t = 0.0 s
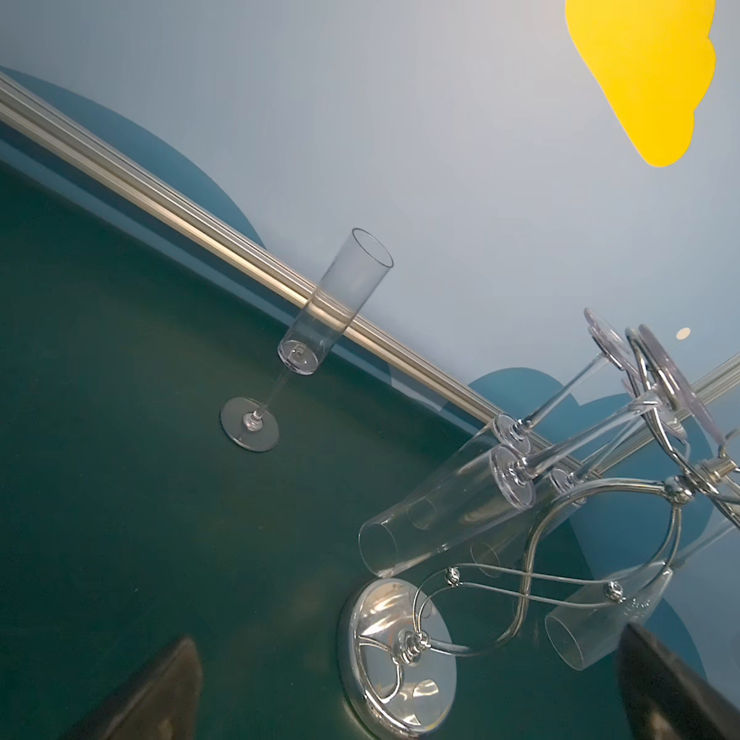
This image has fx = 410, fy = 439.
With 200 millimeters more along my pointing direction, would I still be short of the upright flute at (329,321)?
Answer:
yes
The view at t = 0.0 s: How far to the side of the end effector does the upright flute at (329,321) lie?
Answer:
66 millimeters to the left.
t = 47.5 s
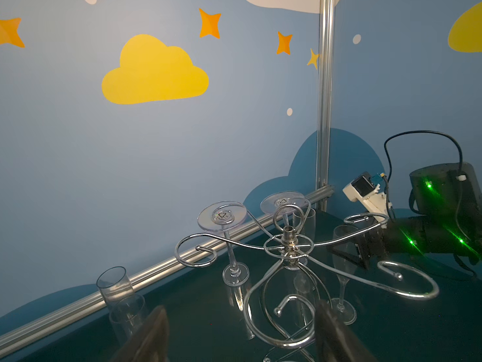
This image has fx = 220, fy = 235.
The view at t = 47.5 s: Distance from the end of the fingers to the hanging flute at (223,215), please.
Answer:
215 millimeters, roughly.
